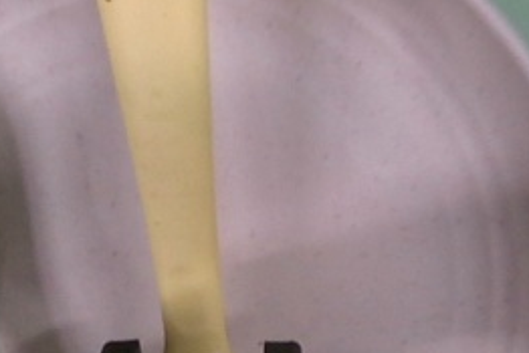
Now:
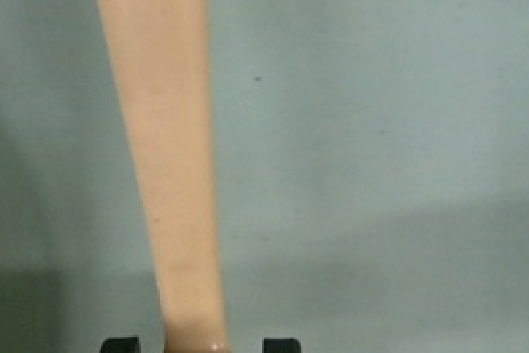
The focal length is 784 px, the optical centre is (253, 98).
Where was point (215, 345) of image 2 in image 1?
moved
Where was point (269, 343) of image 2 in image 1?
on the gripper
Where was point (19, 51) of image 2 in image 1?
out of view
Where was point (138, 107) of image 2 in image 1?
moved
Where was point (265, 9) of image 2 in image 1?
out of view
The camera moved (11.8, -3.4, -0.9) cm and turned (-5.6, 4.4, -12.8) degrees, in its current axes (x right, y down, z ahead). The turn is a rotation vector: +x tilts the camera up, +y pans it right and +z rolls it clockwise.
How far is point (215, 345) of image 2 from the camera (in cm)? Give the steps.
Match in image 1: it moved, so can't triangulate
Depth by eye ≈ 14.7 cm
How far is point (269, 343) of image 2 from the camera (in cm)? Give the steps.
Match in image 1: it moves with the camera, so can't triangulate
Depth by eye ≈ 15.5 cm
